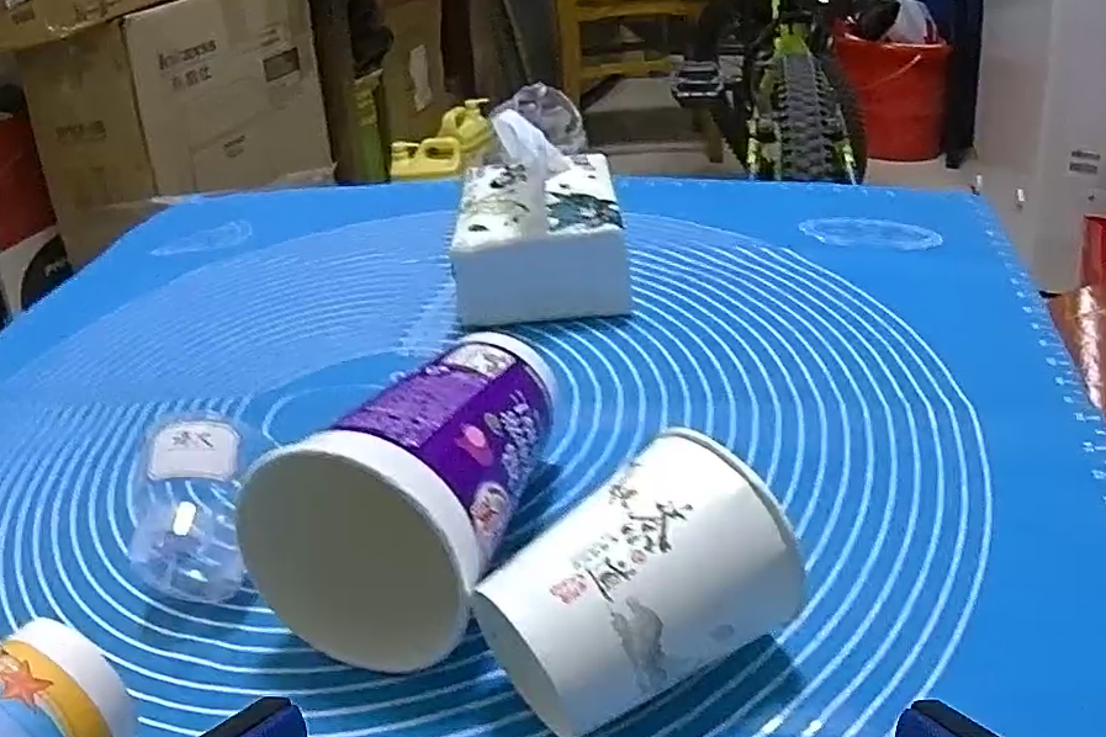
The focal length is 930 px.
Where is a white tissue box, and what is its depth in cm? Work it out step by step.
Location: (525, 265)
Endpoints: (451, 243), (623, 230)
Apparent span = sqrt((623 - 451)**2 + (243 - 230)**2) = 172 px
True span ~ 8.6 cm
Depth = focal length * true span / apparent span = 930 * 8.6 / 172 = 46.5 cm
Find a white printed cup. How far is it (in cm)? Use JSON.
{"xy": [46, 699], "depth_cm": 21.6}
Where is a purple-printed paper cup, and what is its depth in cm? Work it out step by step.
Location: (368, 526)
Endpoints: (295, 443), (503, 531)
Apparent span = sqrt((503 - 295)**2 + (531 - 443)**2) = 226 px
True span ~ 6.8 cm
Depth = focal length * true span / apparent span = 930 * 6.8 / 226 = 28.0 cm
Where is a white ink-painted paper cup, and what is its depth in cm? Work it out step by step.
Location: (668, 566)
Endpoints: (584, 502), (696, 670)
Apparent span = sqrt((696 - 584)**2 + (670 - 502)**2) = 202 px
True span ~ 5.6 cm
Depth = focal length * true span / apparent span = 930 * 5.6 / 202 = 25.8 cm
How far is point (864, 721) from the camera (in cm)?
25.9
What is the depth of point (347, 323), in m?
0.493
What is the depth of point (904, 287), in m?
0.490
